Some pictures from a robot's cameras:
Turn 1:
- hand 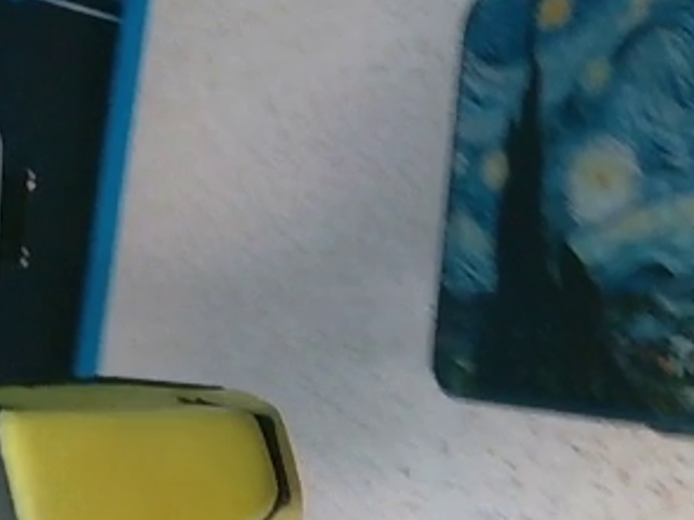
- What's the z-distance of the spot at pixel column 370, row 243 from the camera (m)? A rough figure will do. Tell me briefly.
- Looks like 0.44m.
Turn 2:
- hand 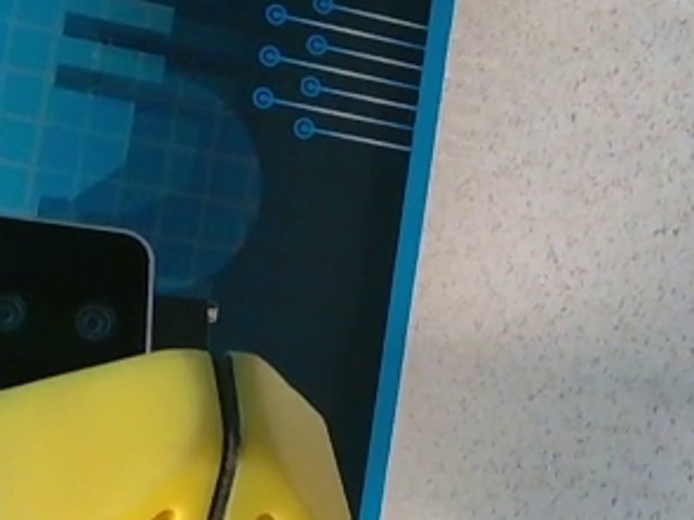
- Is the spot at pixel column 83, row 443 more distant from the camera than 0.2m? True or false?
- false
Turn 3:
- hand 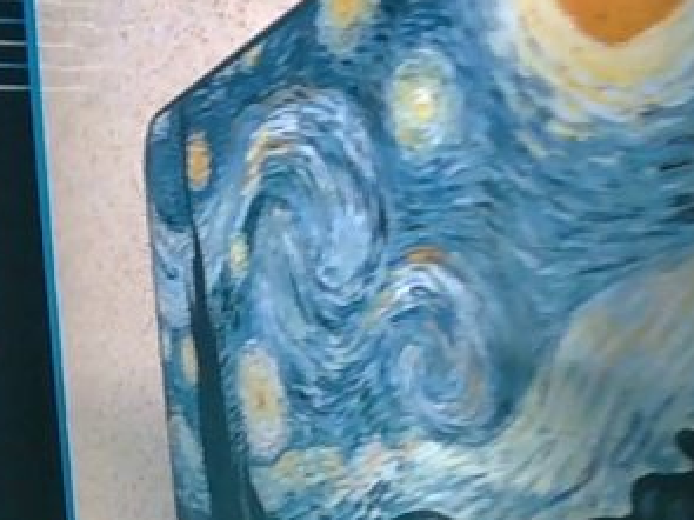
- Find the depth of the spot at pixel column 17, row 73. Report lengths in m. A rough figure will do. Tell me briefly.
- Maybe 0.75m.
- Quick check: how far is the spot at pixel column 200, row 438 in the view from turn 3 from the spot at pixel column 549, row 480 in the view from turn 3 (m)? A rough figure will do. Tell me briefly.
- Just about 0.12m.
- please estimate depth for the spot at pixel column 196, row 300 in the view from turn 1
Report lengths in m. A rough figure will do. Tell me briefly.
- It's 0.59m away.
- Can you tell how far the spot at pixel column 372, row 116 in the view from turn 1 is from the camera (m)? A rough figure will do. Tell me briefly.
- Looks like 0.46m.
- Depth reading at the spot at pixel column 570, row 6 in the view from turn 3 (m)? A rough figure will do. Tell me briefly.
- The spot at pixel column 570, row 6 in the view from turn 3 sits about 0.10m away.
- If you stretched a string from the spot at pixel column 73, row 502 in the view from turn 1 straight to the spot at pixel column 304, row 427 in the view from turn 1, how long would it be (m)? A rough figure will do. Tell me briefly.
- Around 0.34m.
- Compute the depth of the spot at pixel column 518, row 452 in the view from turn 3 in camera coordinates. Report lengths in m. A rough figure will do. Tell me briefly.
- Approximately 0.11m.
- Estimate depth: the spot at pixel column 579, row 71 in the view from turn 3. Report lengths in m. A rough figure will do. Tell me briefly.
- About 0.10m.
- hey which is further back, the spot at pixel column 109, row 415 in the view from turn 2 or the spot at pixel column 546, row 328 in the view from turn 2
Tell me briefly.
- I think the spot at pixel column 546, row 328 in the view from turn 2.
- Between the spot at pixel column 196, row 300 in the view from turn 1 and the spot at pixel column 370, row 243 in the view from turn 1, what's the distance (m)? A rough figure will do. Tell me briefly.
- I'd say 0.18m.
